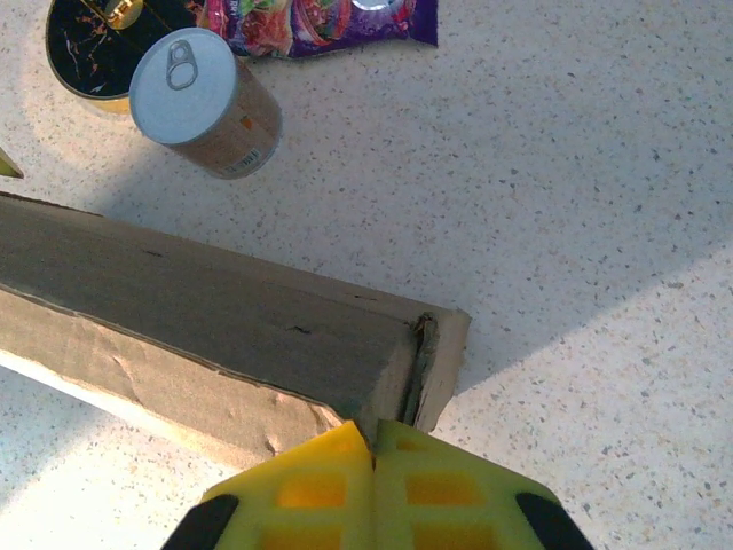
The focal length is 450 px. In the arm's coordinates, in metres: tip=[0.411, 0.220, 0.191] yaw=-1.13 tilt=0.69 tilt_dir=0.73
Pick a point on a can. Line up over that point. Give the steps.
Can: pixel (206, 103)
Going straight down, the gripper lands at: (444, 397)
Error right in the image ≈ -0.127 m
Error up in the image ≈ 0.172 m
Image right, in the arm's axes = (cos(yaw), sin(yaw)) = (cos(-1.13), sin(-1.13)) = (0.427, -0.904)
Image up, in the arm's axes = (-sin(yaw), cos(yaw)) = (0.904, 0.427)
Move = error right × image right + error up × image up = -0.127 × (0.427, -0.904) + 0.172 × (0.904, 0.427) = (0.101, 0.188) m
Target = tip + move = (0.411, 0.220) + (0.101, 0.188) = (0.512, 0.408) m
Distance to move = √(0.101² + 0.188²) = 0.213 m
Already lined up (within 0.02 m)? 0.213 ≥ 0.02, so no
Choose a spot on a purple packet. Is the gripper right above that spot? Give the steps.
Purple packet: pixel (321, 25)
Going straight down, the gripper lands at: (444, 397)
Error right in the image ≈ -0.068 m
Error up in the image ≈ 0.240 m
Image right, in the arm's axes = (cos(yaw), sin(yaw)) = (cos(-1.13), sin(-1.13)) = (0.427, -0.904)
Image up, in the arm's axes = (-sin(yaw), cos(yaw)) = (0.904, 0.427)
Move = error right × image right + error up × image up = -0.068 × (0.427, -0.904) + 0.240 × (0.904, 0.427) = (0.188, 0.164) m
Target = tip + move = (0.411, 0.220) + (0.188, 0.164) = (0.599, 0.384) m
Distance to move = √(0.188² + 0.164²) = 0.249 m
Lined up (within 0.02 m)? 0.249 ≥ 0.02, so no
